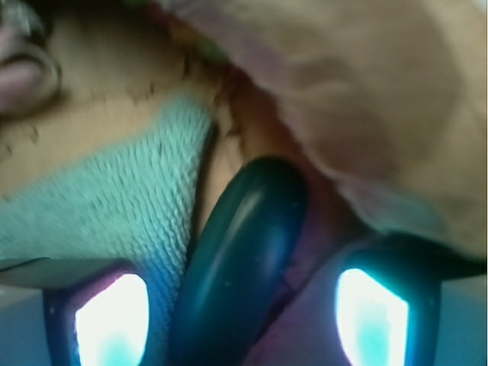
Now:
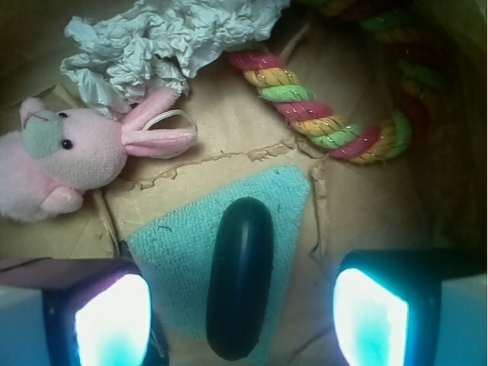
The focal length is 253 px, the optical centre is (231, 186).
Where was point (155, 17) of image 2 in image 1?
out of view
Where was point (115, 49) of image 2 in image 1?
out of view
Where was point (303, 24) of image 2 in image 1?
out of view
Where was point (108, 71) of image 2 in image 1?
out of view
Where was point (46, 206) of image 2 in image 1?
out of view
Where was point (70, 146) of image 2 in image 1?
out of view
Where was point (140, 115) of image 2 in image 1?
out of view
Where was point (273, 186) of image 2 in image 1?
[162, 134]
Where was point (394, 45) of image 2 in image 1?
out of view
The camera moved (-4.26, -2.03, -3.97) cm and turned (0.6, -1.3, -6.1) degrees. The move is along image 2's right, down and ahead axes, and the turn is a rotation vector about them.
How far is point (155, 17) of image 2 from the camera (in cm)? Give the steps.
Same point in image 1: out of view, so can't triangulate
Estimated depth ≈ 11.1 cm
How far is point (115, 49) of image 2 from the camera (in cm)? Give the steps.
Same point in image 1: out of view, so can't triangulate
Estimated depth ≈ 10.8 cm
